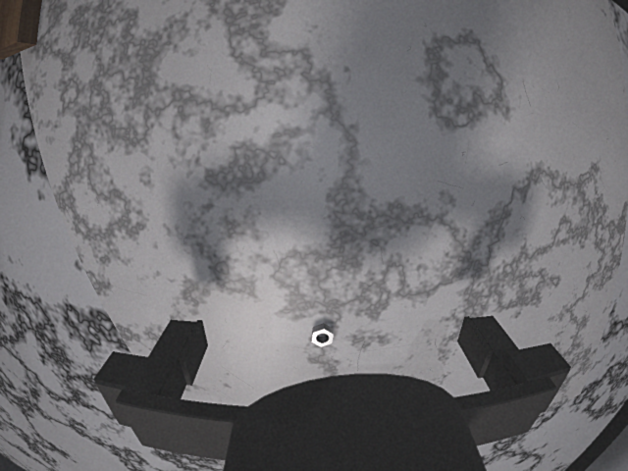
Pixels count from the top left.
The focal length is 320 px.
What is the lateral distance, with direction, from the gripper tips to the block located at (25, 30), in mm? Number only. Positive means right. -145
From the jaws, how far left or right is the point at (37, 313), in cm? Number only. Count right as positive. -19.0
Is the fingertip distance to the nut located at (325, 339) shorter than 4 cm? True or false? true
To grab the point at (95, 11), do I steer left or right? left
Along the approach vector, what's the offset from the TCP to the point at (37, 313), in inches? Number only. 0.9
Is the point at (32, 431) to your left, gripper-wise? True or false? true
